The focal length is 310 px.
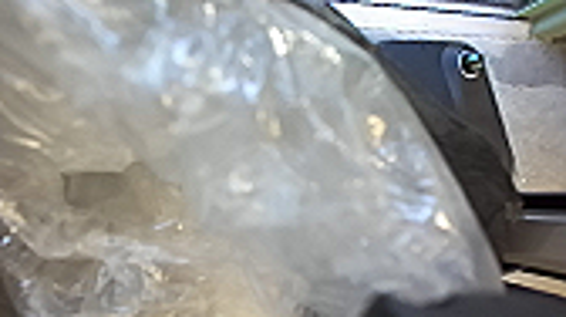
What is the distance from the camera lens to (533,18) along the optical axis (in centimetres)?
100.1

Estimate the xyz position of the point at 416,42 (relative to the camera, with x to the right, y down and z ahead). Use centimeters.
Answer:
(24.7, -21.6, 56.6)

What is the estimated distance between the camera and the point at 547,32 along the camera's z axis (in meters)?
0.979

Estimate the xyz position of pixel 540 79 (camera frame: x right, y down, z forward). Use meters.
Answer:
(0.829, -0.255, 0.981)

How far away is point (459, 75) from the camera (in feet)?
1.907

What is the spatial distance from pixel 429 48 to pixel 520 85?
62.1cm

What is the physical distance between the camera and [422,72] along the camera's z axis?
567 millimetres

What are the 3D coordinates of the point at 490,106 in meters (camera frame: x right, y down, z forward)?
(0.402, -0.101, 0.592)

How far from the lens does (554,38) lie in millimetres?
1004

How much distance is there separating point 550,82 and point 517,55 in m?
0.140

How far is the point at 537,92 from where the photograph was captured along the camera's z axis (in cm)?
97.1

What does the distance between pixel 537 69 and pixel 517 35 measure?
0.129 metres

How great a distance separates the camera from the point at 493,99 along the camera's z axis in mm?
595

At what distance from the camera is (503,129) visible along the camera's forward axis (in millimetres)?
587

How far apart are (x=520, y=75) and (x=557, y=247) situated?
1.012m

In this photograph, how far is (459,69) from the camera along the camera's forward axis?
58.2 cm
